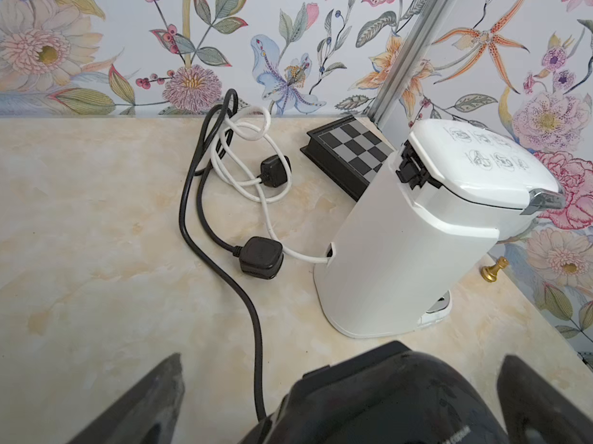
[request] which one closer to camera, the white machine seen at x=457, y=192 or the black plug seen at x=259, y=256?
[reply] The white machine.
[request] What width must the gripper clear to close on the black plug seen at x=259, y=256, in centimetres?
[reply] Something like 5.4 cm.
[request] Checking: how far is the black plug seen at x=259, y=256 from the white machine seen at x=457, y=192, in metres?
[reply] I'd say 0.220 m.
